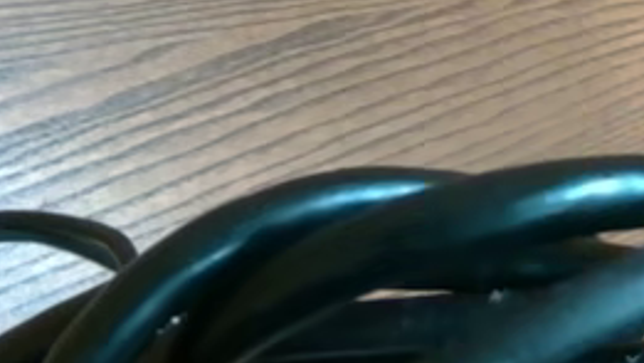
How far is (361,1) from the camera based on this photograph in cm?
43.1

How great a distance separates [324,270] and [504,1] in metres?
0.452

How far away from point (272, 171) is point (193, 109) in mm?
43

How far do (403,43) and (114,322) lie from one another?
384 mm

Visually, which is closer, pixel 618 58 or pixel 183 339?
pixel 183 339

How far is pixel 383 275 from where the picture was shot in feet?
0.198

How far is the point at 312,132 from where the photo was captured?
38.9 cm

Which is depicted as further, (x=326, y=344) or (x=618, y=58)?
(x=618, y=58)

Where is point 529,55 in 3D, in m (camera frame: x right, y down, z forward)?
(0.126, -0.076, 0.479)

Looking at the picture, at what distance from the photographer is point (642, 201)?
0.059 meters

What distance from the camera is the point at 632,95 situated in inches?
20.29

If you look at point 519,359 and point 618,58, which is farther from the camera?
point 618,58

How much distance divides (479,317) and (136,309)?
0.090ft

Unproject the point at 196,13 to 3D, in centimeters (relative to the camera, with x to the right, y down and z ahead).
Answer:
(-5.6, -7.6, 38.2)

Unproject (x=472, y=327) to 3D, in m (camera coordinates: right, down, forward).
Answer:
(0.011, 0.011, 0.059)

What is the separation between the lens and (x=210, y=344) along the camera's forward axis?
6.6 centimetres

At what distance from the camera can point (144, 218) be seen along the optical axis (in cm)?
33.7

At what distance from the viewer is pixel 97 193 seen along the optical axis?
0.332 meters

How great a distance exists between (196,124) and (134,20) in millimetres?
52

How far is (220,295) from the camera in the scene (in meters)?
0.066

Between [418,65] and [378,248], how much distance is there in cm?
38.3
